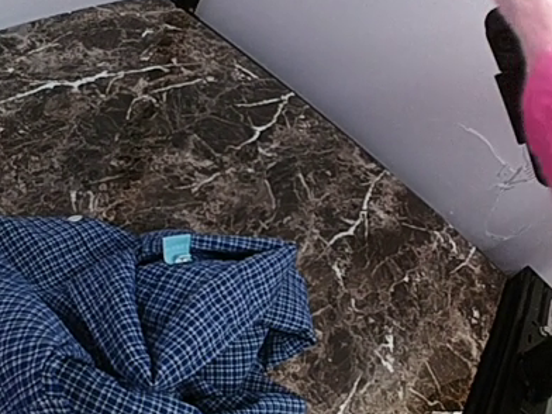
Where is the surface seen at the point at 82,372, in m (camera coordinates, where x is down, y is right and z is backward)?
(0.086, -0.102, -0.231)

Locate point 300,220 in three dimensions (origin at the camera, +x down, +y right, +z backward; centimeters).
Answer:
(1.5, 2.7, -53.3)

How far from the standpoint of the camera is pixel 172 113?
22.03 inches

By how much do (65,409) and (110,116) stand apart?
15.88 inches

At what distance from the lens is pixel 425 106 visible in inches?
26.42

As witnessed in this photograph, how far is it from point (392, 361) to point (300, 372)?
0.108 m

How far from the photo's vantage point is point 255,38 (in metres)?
0.781

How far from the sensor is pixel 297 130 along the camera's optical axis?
645mm

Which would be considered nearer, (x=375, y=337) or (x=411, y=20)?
(x=375, y=337)

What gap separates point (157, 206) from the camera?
18.08 inches

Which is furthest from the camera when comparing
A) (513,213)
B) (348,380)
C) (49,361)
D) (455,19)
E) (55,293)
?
(513,213)

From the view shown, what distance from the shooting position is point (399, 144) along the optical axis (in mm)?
721

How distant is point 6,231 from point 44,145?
5.78 inches

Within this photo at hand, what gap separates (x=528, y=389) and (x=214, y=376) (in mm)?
386

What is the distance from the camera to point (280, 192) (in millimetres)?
549

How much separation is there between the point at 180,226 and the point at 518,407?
425 millimetres

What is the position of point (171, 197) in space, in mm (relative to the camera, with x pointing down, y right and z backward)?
(-9, -104, -473)

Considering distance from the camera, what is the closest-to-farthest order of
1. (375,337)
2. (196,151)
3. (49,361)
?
(49,361) < (375,337) < (196,151)

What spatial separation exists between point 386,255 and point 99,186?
0.330 meters

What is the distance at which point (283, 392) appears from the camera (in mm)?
342

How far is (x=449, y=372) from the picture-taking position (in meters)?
0.478

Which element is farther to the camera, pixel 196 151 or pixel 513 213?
pixel 513 213

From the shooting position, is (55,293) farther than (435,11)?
No
